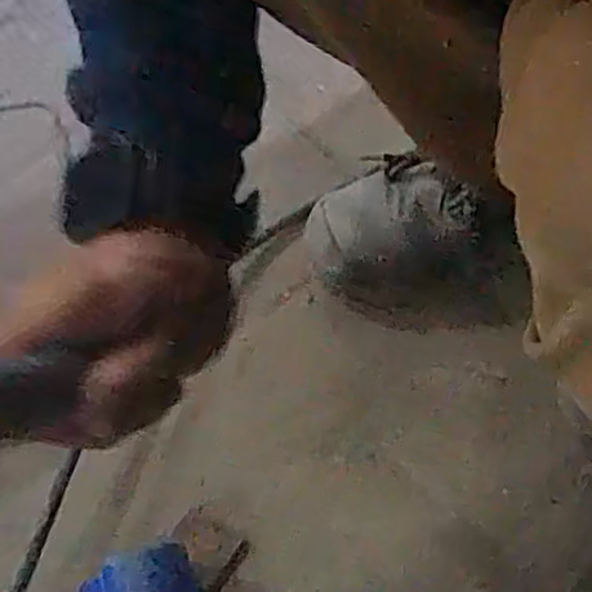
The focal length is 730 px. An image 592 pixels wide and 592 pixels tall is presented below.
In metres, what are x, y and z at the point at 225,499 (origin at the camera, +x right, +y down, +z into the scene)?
(-0.047, 0.136, 0.482)

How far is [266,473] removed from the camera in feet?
1.609

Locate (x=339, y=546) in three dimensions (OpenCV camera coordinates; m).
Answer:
(0.029, 0.167, 0.468)

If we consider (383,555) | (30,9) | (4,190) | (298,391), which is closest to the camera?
(383,555)

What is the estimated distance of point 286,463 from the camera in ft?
1.620

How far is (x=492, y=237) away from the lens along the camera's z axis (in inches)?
19.98

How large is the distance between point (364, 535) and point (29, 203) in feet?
1.285

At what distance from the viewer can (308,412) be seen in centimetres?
50.4

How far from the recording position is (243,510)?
0.479 metres

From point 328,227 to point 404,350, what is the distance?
10.1cm

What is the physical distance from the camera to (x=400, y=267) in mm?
522

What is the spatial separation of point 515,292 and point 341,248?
126 mm

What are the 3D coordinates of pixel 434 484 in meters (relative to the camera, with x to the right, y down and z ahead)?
(0.094, 0.128, 0.477)

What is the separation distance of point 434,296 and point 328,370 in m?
0.092

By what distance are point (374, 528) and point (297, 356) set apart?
0.429 ft

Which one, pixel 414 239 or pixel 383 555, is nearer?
pixel 383 555

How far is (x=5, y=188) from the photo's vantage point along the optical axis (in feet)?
2.193

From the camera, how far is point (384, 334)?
0.515 m

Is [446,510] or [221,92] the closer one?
[221,92]

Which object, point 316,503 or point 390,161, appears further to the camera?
point 390,161

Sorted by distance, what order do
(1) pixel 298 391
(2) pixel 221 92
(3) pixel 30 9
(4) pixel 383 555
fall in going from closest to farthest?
1. (2) pixel 221 92
2. (4) pixel 383 555
3. (1) pixel 298 391
4. (3) pixel 30 9

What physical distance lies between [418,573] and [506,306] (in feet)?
0.633

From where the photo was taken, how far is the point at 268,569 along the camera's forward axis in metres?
0.460
